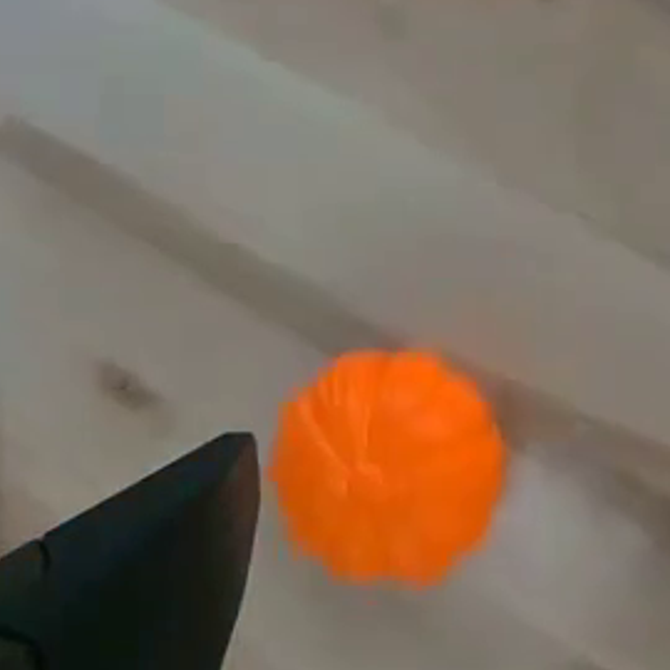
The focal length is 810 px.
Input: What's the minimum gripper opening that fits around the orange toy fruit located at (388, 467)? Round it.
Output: 5 cm
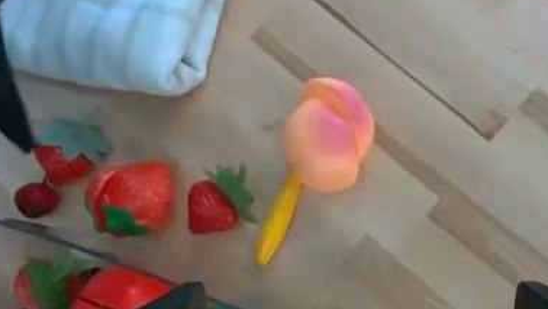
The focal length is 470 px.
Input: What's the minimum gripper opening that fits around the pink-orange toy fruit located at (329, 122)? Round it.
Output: 4 cm
